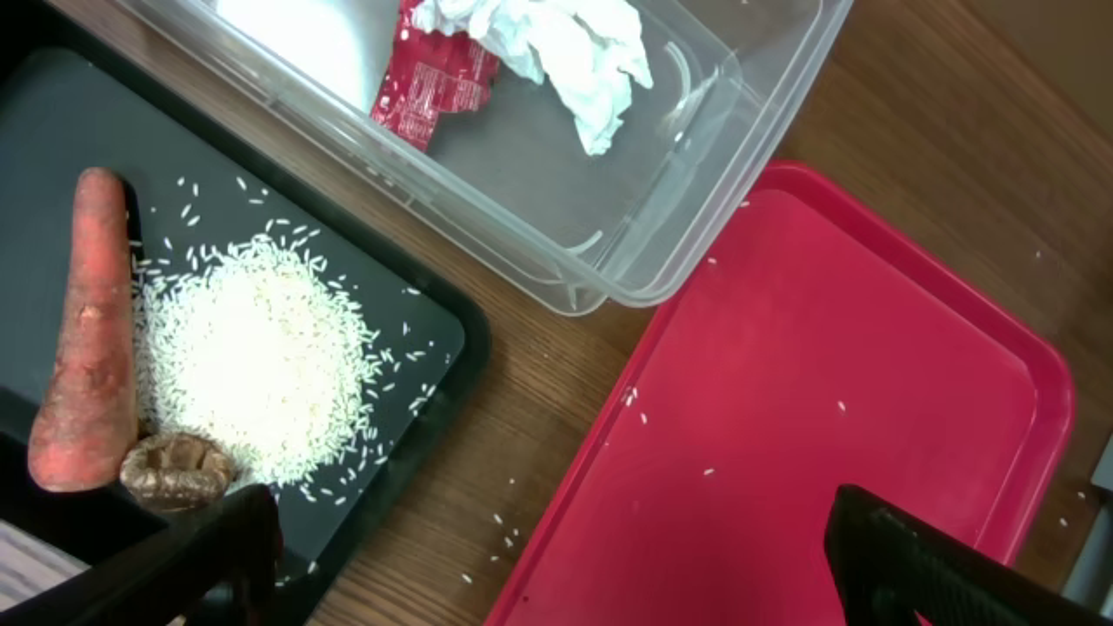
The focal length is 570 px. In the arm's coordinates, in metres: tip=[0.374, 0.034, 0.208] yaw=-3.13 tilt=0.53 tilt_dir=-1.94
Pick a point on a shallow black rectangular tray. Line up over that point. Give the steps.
Shallow black rectangular tray: pixel (91, 113)
Spot straight below the gripper: (471, 387)
Offset right in the image ~ -0.185 m
Offset up in the image ~ 0.134 m
Image right, in the arm's axes = (cos(yaw), sin(yaw)) = (cos(-3.13), sin(-3.13)) = (-1.000, -0.012)
Image up, in the arm's axes = (-sin(yaw), cos(yaw)) = (0.012, -1.000)
Move = offset right * image right + offset up * image up = -0.185 * (-1.000, -0.012) + 0.134 * (0.012, -1.000) = (0.187, -0.132) m
Target = tip + move = (0.374, 0.034) + (0.187, -0.132) = (0.561, -0.098) m
Distance to move = sqrt(0.187**2 + (-0.132)**2) = 0.229 m
Lined up already (within 0.02 m)? 0.229 >= 0.02, so no
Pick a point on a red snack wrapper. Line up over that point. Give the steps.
Red snack wrapper: pixel (442, 68)
Spot straight below the gripper: (471, 387)
Offset right in the image ~ -0.019 m
Offset up in the image ~ 0.163 m
Image right, in the arm's axes = (cos(yaw), sin(yaw)) = (cos(-3.13), sin(-3.13)) = (-1.000, -0.012)
Image up, in the arm's axes = (-sin(yaw), cos(yaw)) = (0.012, -1.000)
Move = offset right * image right + offset up * image up = -0.019 * (-1.000, -0.012) + 0.163 * (0.012, -1.000) = (0.021, -0.163) m
Target = tip + move = (0.374, 0.034) + (0.021, -0.163) = (0.395, -0.129) m
Distance to move = sqrt(0.021**2 + (-0.163)**2) = 0.164 m
Lined up already (within 0.02 m)? 0.164 >= 0.02, so no
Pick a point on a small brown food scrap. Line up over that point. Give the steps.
Small brown food scrap: pixel (179, 472)
Spot straight below the gripper: (471, 387)
Offset right in the image ~ -0.132 m
Offset up in the image ~ -0.034 m
Image right, in the arm's axes = (cos(yaw), sin(yaw)) = (cos(-3.13), sin(-3.13)) = (-1.000, -0.012)
Image up, in the arm's axes = (-sin(yaw), cos(yaw)) = (0.012, -1.000)
Move = offset right * image right + offset up * image up = -0.132 * (-1.000, -0.012) + (-0.034) * (0.012, -1.000) = (0.132, 0.036) m
Target = tip + move = (0.374, 0.034) + (0.132, 0.036) = (0.506, 0.070) m
Distance to move = sqrt(0.132**2 + 0.036**2) = 0.137 m
Lined up already (within 0.02 m)? 0.137 >= 0.02, so no
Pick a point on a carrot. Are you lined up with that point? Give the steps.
Carrot: pixel (82, 432)
Spot straight below the gripper: (471, 387)
Offset right in the image ~ -0.167 m
Offset up in the image ~ -0.014 m
Image right, in the arm's axes = (cos(yaw), sin(yaw)) = (cos(-3.13), sin(-3.13)) = (-1.000, -0.012)
Image up, in the arm's axes = (-sin(yaw), cos(yaw)) = (0.012, -1.000)
Move = offset right * image right + offset up * image up = -0.167 * (-1.000, -0.012) + (-0.014) * (0.012, -1.000) = (0.167, 0.016) m
Target = tip + move = (0.374, 0.034) + (0.167, 0.016) = (0.541, 0.050) m
Distance to move = sqrt(0.167**2 + 0.016**2) = 0.168 m
Lined up (within 0.02 m)? 0.168 >= 0.02, so no
